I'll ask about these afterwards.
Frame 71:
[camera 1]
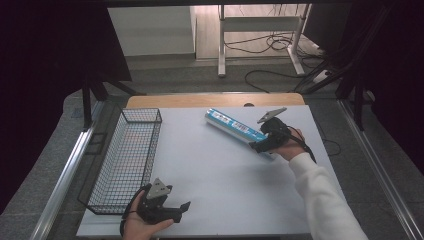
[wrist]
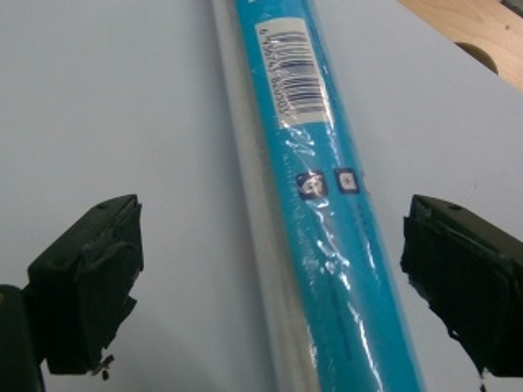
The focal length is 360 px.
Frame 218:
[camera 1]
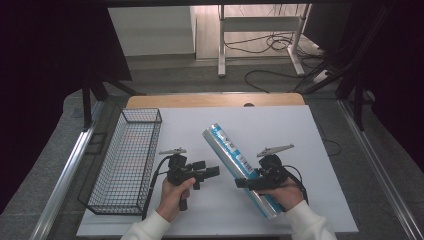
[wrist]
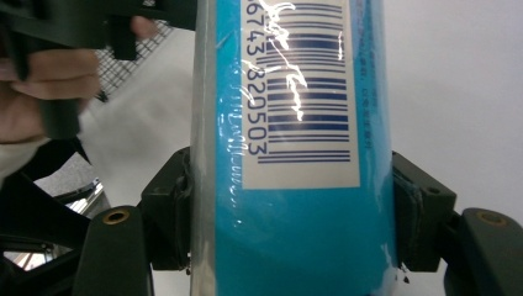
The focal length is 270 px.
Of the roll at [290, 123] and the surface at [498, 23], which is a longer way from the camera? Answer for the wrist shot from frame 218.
That would be the surface at [498, 23].

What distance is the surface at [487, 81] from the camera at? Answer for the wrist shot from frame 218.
165 mm, roughly.

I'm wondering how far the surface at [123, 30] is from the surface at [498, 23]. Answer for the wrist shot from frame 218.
Around 246 mm.

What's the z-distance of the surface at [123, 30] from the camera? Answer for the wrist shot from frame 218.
Approximately 169 mm.

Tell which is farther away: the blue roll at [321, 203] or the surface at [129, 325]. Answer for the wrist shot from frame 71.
I think the surface at [129, 325].

